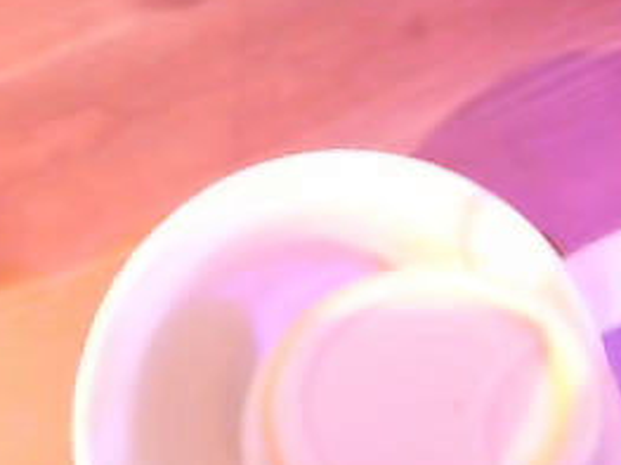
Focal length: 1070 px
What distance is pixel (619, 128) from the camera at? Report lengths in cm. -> 24.4 centimetres.
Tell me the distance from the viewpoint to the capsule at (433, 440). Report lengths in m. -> 0.090 metres.
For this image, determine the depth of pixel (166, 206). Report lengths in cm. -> 24.8 centimetres.
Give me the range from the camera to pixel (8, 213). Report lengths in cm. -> 25.0 centimetres.
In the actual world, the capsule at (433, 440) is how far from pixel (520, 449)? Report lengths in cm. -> 0.7 centimetres.
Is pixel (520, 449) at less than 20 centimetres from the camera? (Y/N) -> Y.
